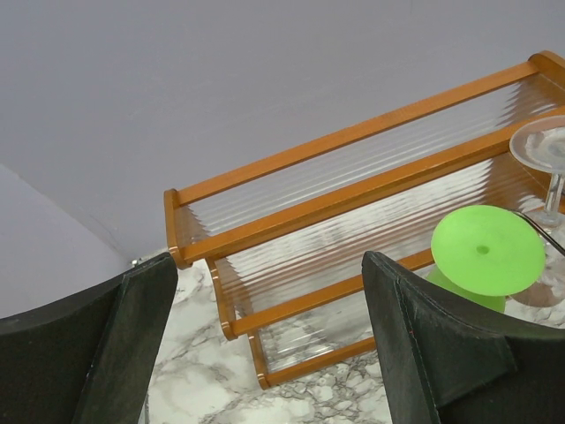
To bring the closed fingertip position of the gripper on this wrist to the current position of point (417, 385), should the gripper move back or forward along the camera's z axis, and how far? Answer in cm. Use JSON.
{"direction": "back", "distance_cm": 5.8}

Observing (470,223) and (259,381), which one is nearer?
(470,223)

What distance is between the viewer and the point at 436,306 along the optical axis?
0.086 m

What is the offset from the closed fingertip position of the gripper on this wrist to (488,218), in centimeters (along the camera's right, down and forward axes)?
(16.6, -1.7, 12.0)

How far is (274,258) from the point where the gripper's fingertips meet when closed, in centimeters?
54.3

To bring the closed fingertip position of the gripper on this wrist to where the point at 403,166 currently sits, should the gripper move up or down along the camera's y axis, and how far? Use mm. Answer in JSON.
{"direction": "up", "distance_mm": 74}

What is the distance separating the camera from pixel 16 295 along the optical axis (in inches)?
18.16

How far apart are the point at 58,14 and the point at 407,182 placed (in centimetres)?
45.3

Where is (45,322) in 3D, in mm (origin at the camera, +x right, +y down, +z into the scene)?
(-51, 23, 73)

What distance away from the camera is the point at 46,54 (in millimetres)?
435

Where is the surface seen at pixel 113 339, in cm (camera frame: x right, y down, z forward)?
(-4.7, 3.3, 9.3)

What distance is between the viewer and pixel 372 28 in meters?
0.519

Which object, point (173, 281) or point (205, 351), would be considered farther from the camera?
point (205, 351)

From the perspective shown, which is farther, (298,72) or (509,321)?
(298,72)

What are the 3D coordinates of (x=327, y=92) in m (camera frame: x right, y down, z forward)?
(0.071, -0.210, 0.584)

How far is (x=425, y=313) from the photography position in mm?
86

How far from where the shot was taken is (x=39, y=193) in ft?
1.890

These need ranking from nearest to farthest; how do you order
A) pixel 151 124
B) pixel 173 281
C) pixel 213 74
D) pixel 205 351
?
1. pixel 173 281
2. pixel 213 74
3. pixel 151 124
4. pixel 205 351

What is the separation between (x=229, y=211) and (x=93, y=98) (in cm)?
26.7

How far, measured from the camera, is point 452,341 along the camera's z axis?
0.237 feet

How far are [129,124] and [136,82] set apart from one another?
0.241 feet

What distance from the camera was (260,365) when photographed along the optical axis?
542mm

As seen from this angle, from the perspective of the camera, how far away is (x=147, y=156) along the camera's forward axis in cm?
59.0

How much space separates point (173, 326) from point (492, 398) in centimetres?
66.5

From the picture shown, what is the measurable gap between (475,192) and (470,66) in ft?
0.742

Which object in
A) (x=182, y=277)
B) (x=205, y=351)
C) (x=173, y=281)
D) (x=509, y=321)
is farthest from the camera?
(x=182, y=277)

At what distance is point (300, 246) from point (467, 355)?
0.624m
